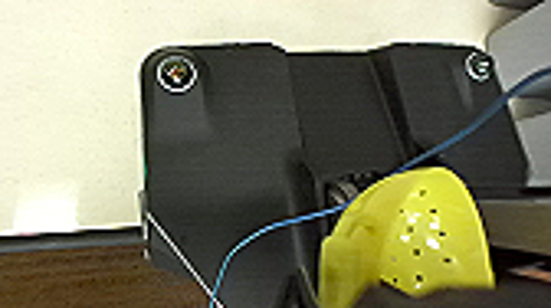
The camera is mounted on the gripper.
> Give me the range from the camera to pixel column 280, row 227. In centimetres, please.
about 39.8 cm
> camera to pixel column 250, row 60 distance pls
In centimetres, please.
about 46.6 cm
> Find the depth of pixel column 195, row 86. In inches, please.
about 17.2 in
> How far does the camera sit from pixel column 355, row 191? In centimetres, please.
about 35.9 cm
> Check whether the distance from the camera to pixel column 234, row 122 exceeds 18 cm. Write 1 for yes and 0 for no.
1
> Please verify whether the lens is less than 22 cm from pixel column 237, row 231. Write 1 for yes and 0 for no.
0
